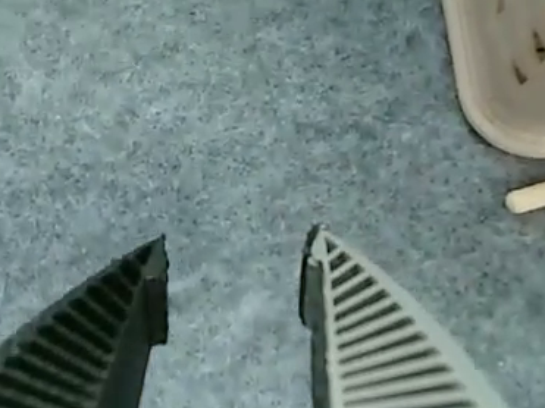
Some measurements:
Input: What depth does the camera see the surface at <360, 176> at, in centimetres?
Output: 17.4
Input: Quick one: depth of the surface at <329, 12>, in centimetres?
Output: 18.1
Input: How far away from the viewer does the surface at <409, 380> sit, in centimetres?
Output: 9.4
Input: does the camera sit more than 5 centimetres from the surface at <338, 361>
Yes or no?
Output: Yes
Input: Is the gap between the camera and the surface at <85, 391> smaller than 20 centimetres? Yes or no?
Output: Yes
